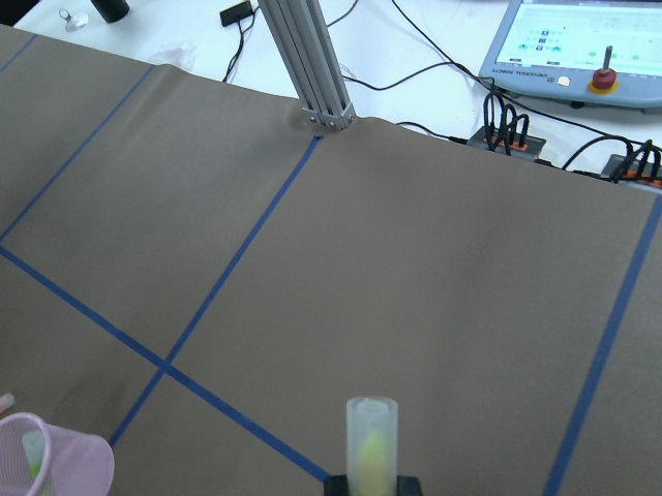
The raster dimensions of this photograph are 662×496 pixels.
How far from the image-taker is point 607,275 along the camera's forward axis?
18.17 inches

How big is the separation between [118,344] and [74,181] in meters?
0.323

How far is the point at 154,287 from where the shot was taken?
607mm

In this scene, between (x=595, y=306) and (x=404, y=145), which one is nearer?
(x=595, y=306)

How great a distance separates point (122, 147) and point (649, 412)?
76.8cm

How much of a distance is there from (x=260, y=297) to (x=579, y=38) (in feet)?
2.010

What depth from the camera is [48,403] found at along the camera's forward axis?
56.5 centimetres

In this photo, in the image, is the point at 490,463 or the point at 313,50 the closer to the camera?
the point at 490,463

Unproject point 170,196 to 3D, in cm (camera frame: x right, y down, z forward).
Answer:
(-23.0, -7.1, 68.1)

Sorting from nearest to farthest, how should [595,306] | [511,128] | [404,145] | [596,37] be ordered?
[595,306] < [404,145] < [511,128] < [596,37]

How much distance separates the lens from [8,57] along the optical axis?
102.8cm

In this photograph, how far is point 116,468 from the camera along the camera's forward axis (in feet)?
1.645

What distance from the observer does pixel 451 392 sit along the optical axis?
17.64 inches

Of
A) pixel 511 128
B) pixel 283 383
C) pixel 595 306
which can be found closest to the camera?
pixel 595 306

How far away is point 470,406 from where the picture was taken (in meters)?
0.438

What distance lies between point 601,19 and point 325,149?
0.481 metres

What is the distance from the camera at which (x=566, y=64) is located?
700 mm

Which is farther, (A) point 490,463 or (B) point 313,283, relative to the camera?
(B) point 313,283

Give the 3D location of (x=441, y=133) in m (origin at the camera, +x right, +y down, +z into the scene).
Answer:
(0.169, -0.173, 0.735)

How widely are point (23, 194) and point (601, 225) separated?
0.835 metres

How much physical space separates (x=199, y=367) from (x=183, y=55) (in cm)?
76.7

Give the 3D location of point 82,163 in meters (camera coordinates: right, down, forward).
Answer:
(-0.405, -0.134, 0.775)

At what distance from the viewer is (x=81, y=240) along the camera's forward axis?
0.689 metres
